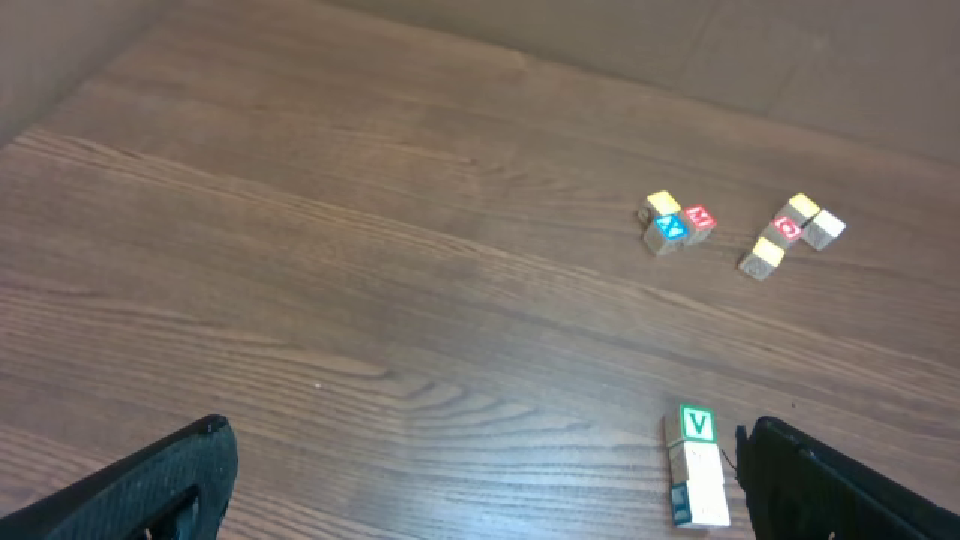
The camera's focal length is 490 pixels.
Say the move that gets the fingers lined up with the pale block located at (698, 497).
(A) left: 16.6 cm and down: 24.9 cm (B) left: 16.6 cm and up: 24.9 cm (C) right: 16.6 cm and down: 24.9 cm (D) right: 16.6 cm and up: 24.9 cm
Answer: C
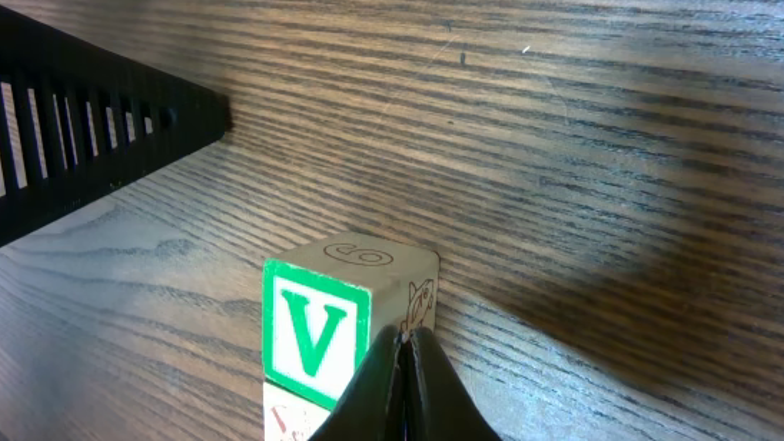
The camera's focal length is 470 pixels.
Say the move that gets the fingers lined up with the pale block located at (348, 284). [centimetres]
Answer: Left: 1.1 cm and up: 1.3 cm.
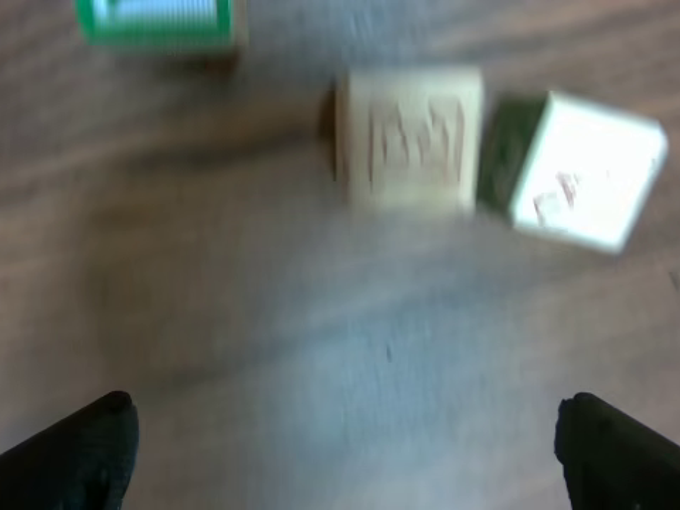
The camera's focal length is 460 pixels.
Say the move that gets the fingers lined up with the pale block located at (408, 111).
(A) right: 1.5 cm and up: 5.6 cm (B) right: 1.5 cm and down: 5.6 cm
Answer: A
